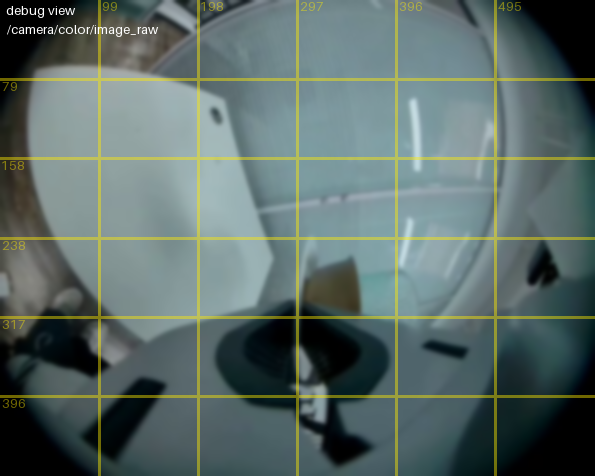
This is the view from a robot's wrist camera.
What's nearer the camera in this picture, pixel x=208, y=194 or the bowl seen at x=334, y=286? The bowl seen at x=334, y=286 is the nearer one.
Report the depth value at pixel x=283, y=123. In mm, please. Roughly 486 millimetres from the viewpoint.
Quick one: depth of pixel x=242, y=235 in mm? I'd say 504 millimetres.
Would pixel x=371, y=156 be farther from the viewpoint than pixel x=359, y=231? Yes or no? no
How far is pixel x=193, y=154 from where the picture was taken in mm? Approximately 283 millimetres.
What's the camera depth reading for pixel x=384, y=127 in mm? It's about 443 millimetres away.
